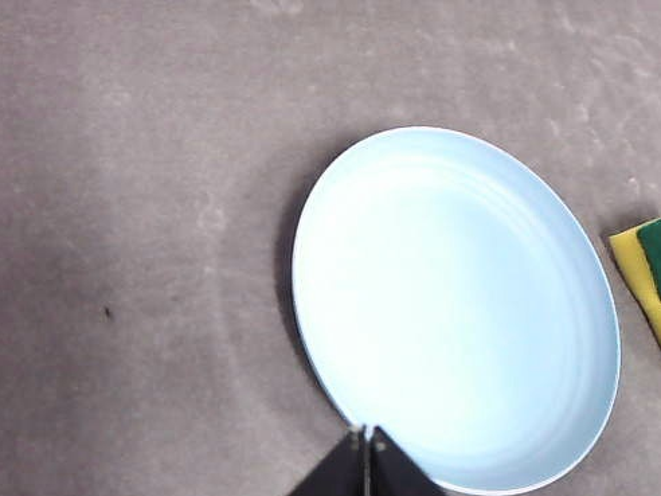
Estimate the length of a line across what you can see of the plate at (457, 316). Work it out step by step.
Real size ≈ 20.0 cm
Edge pixels: (305, 204), (609, 411)
Size in the image = √((609 - 305)² + (411 - 204)²) = 368 px
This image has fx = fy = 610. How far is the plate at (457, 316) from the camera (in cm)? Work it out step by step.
Distance = focal length × real size / size in the image = 610 × 20.0 / 368 = 33.2 cm
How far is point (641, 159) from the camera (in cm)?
47.3
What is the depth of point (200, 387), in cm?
27.3
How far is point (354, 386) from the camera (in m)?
0.300
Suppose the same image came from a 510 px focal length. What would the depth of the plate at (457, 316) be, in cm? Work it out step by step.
Distance = focal length × real size / size in the image = 510 × 20.0 / 368 = 27.7 cm
